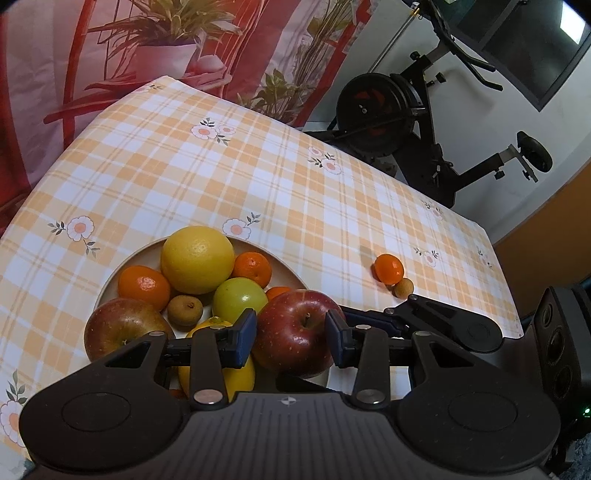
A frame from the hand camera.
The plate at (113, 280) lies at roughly 18 centimetres from the camera.
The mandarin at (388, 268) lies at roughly 32 centimetres from the camera.
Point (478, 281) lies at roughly 46 centimetres from the camera.
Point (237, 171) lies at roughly 34 centimetres from the camera.
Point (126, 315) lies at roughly 14 centimetres from the camera.
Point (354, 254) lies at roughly 35 centimetres from the camera.
